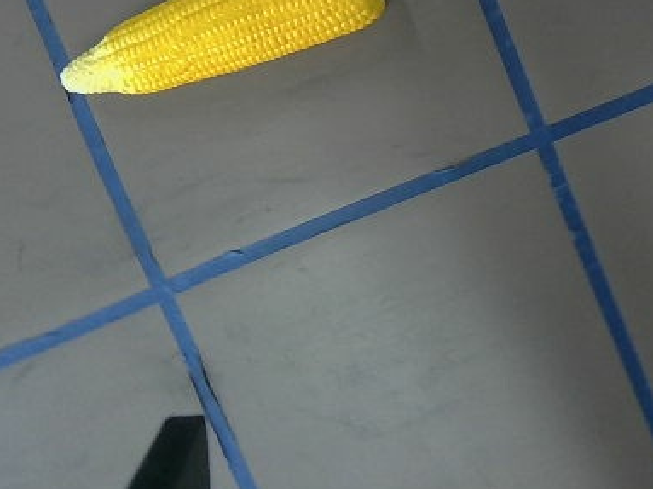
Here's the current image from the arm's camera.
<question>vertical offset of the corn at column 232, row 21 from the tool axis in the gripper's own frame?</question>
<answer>Up 0.10 metres.</answer>
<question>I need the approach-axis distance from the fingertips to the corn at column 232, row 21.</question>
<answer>0.26 metres.</answer>
